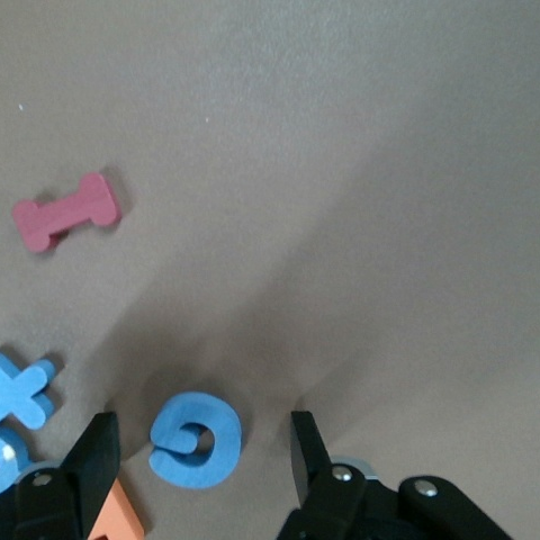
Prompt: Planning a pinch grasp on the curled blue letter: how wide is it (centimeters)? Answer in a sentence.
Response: Side to side, the width of the curled blue letter is about 3.1 cm.

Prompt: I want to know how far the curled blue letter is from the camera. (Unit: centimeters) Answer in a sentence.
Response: The z-distance from the camera to the curled blue letter is 14.8 cm.

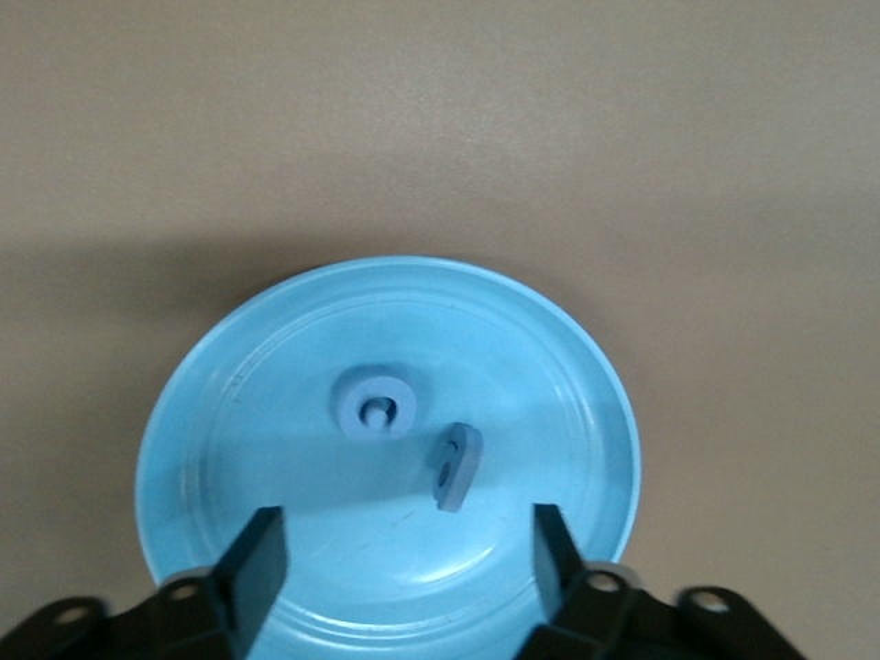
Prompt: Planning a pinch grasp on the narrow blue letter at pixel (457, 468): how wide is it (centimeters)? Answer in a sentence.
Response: Side to side, the width of the narrow blue letter at pixel (457, 468) is about 1.5 cm.

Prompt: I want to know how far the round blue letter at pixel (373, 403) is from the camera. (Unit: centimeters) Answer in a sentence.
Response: The z-distance from the camera to the round blue letter at pixel (373, 403) is 21.7 cm.

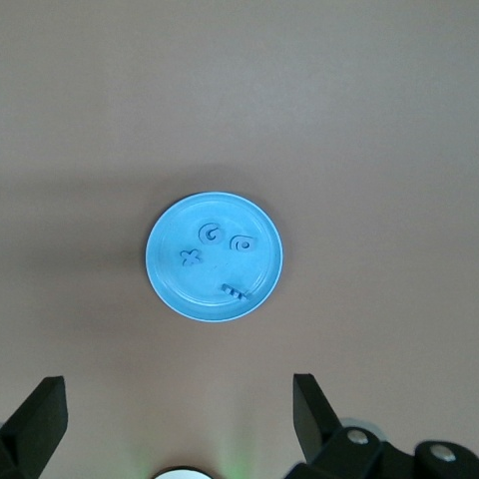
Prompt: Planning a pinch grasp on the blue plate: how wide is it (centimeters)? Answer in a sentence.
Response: Side to side, the width of the blue plate is about 19.9 cm.

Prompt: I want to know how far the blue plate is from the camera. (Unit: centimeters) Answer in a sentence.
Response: The z-distance from the camera to the blue plate is 59.0 cm.

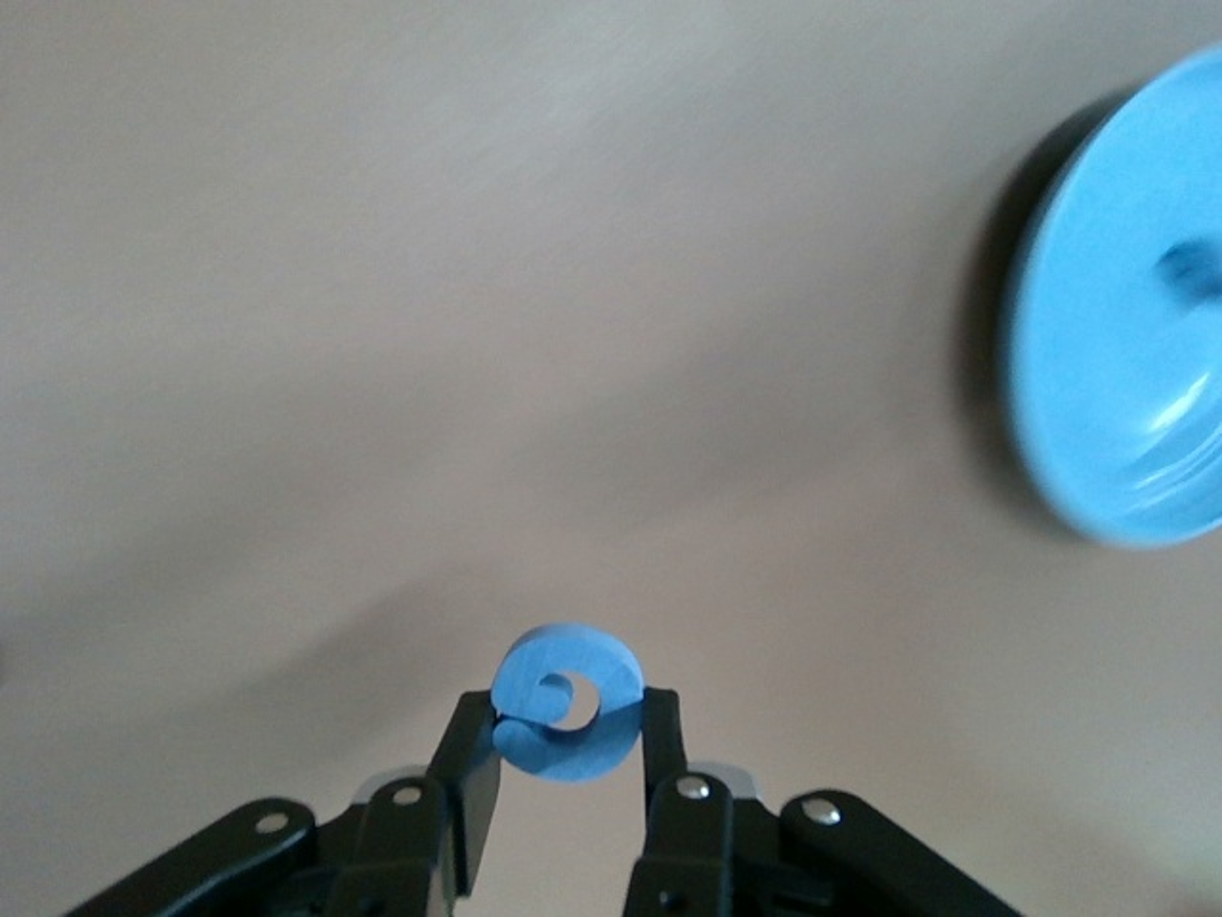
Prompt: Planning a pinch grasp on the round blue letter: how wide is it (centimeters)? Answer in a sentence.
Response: Side to side, the width of the round blue letter is about 3.1 cm.

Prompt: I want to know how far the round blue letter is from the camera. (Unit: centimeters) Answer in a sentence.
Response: The z-distance from the camera to the round blue letter is 14.9 cm.

